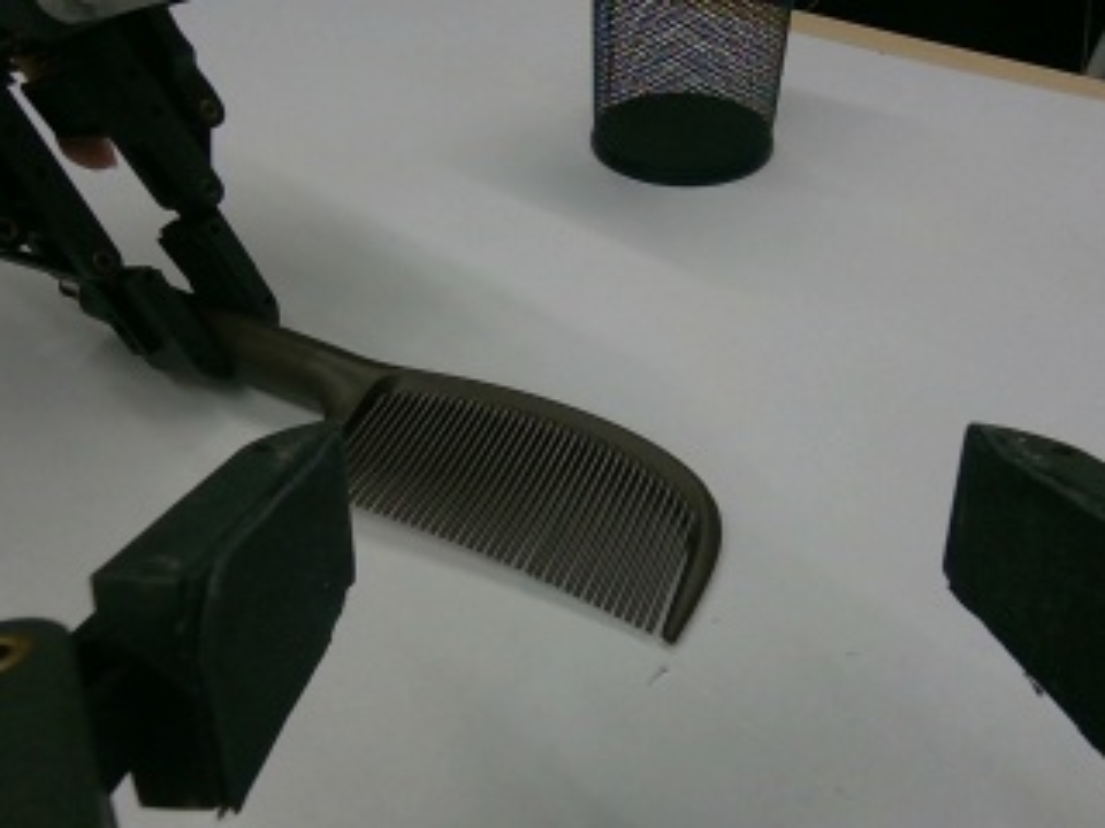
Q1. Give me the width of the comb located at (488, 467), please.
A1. Edge to edge, the comb located at (488, 467) spans 1.8 in.

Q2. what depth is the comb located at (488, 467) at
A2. The camera sees the comb located at (488, 467) at a depth of 8.0 in.

